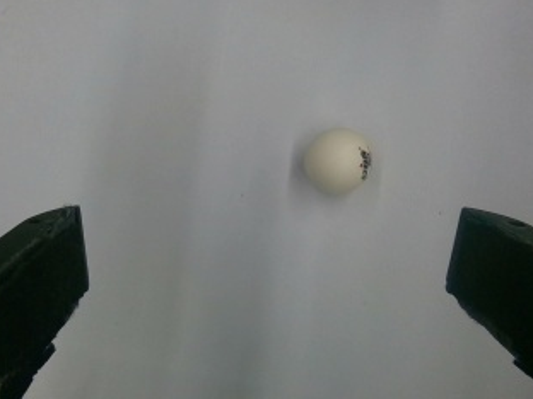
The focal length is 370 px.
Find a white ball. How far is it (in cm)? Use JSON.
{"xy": [339, 159], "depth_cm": 21.1}
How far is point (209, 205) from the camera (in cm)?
26.4
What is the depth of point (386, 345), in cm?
23.0
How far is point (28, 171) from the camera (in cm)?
29.9
